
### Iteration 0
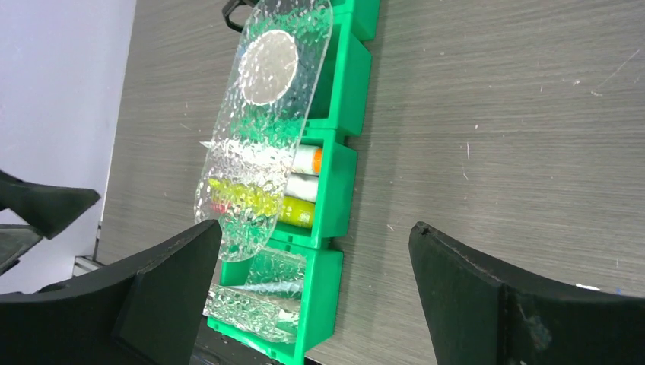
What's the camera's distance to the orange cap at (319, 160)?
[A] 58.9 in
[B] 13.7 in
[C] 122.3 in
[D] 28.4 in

B

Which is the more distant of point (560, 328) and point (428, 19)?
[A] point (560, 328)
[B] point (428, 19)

B

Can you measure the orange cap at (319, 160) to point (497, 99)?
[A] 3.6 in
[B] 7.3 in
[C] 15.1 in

B

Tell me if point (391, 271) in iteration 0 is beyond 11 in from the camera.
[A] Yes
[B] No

A


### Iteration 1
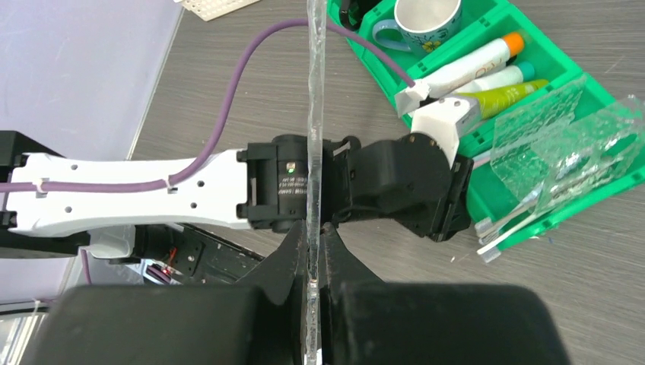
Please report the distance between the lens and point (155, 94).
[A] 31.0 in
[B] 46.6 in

A

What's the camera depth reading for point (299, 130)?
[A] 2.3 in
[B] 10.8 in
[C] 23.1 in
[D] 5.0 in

C

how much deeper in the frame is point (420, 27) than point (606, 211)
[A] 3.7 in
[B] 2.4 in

B

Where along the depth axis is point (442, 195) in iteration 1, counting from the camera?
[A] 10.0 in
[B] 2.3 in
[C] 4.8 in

A


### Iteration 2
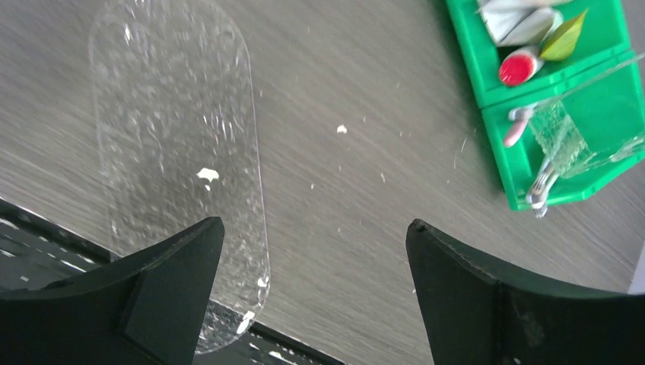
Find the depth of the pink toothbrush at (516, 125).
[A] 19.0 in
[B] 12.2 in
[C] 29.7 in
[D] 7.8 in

B

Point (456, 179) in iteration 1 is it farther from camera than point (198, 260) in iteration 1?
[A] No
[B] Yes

A

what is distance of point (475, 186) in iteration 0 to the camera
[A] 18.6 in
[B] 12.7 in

B

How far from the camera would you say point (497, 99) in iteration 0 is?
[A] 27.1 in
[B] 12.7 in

B

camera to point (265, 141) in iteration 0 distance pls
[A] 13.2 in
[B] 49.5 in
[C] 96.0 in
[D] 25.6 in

A

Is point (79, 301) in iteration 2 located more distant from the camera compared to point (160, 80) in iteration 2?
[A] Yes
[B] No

B

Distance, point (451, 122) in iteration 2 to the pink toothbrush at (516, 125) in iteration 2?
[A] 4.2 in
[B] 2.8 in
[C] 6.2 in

B

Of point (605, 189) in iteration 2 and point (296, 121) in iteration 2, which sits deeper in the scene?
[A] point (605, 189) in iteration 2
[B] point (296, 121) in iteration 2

A

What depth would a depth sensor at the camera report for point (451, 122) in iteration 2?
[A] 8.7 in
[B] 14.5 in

B

